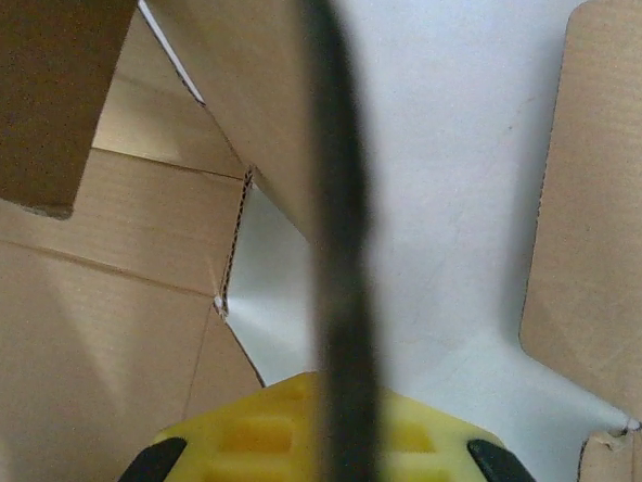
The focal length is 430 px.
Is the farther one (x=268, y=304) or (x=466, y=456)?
(x=268, y=304)

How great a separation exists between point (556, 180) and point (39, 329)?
0.214 metres

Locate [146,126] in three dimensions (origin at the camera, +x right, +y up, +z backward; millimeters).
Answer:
(-74, 49, -181)

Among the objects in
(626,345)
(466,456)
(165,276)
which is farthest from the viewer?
(165,276)

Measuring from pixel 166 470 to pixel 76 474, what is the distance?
0.155m

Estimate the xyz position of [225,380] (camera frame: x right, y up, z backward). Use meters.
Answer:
(-0.037, -0.054, -0.166)

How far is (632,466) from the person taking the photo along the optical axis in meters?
0.133

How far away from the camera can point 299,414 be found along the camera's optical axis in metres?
0.072

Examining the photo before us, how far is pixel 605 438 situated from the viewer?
0.138 m

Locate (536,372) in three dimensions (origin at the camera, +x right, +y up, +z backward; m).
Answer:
(0.075, -0.046, -0.147)

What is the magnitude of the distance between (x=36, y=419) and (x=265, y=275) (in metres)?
0.117

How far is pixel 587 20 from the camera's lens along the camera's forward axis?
0.149m

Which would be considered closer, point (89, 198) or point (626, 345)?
point (626, 345)

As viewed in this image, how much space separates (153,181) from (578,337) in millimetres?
169

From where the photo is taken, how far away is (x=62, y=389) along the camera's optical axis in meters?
0.177

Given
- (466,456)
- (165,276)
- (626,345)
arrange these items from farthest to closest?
(165,276) → (626,345) → (466,456)

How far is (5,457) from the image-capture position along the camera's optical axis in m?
0.179

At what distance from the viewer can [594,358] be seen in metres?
0.138

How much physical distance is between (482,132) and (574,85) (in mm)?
34

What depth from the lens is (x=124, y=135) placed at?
0.597ft

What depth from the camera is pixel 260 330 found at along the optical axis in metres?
0.165

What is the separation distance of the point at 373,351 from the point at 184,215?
9.2 centimetres

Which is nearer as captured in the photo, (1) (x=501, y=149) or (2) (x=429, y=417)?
(2) (x=429, y=417)
